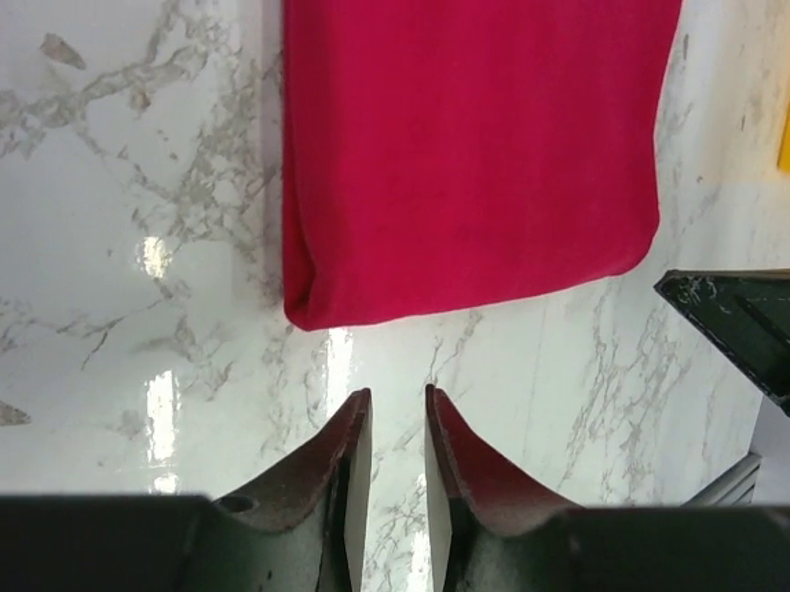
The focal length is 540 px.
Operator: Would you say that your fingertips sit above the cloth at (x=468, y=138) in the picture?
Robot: No.
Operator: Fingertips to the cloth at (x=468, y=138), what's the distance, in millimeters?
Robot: 109 millimeters.
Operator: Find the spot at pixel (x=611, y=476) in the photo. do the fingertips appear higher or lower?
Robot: Higher.
